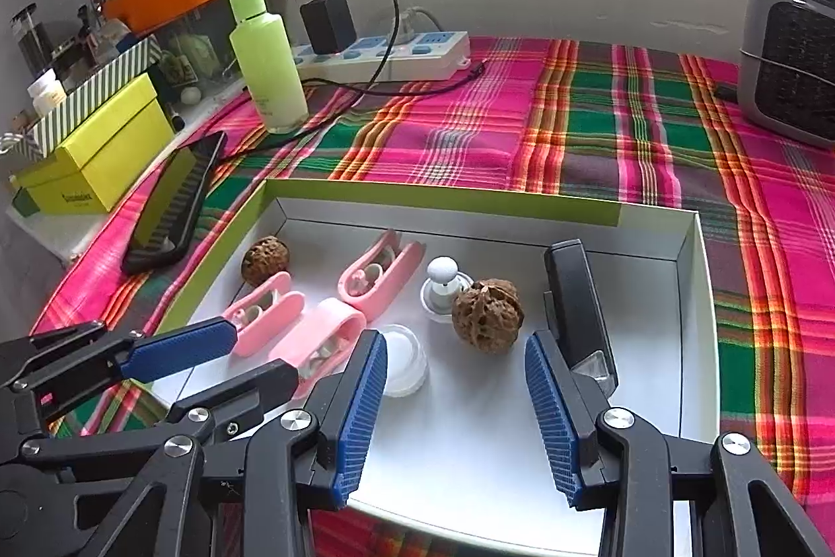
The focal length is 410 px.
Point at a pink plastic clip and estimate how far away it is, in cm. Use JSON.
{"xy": [376, 277], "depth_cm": 19.7}
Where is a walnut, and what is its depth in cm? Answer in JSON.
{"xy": [486, 314], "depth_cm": 15.2}
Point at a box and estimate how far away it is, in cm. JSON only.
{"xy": [456, 462], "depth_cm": 14.0}
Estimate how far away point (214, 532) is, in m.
0.057
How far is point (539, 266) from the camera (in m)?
0.198
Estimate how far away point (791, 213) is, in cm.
19.3
